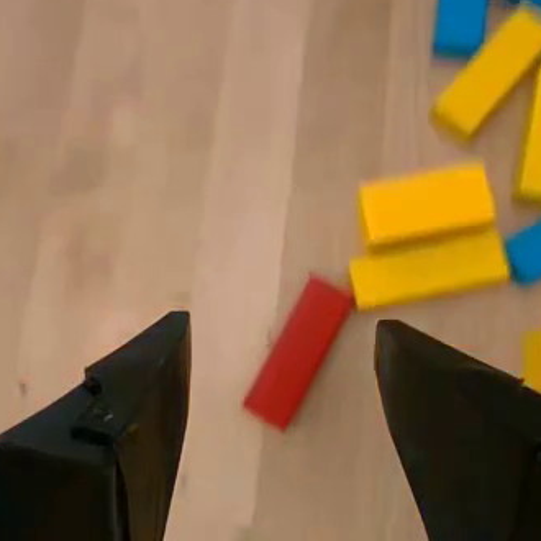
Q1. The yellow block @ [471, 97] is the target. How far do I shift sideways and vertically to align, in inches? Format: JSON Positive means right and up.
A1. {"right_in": 4.2, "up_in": 1.5}

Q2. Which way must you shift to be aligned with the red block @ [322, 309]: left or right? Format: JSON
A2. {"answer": "right"}

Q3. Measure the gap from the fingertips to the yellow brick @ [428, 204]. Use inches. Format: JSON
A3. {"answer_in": 6.6}

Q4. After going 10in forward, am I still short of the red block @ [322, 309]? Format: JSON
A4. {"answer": false}

